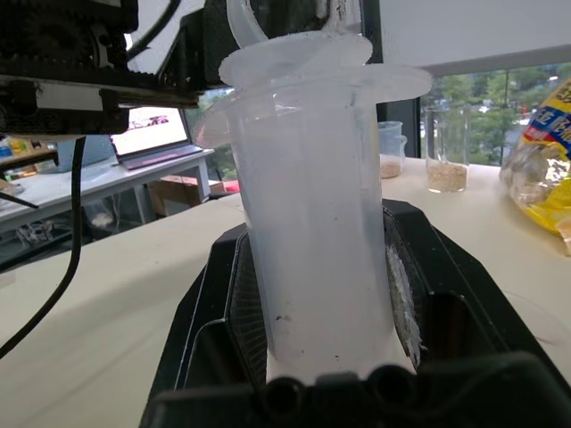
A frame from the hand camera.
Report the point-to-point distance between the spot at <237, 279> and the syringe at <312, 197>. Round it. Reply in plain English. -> About 2 cm.
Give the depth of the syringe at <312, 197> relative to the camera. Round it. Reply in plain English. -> Estimated at 7 cm.
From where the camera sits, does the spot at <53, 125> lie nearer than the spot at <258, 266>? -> no
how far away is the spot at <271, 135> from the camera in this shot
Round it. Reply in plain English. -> 7 cm, roughly.
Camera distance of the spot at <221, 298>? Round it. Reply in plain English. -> Its depth is about 7 cm.
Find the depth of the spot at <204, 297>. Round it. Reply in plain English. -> About 7 cm from the camera.
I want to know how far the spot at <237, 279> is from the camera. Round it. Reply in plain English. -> Its depth is about 7 cm.
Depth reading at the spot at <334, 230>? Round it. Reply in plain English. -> Maybe 8 cm.
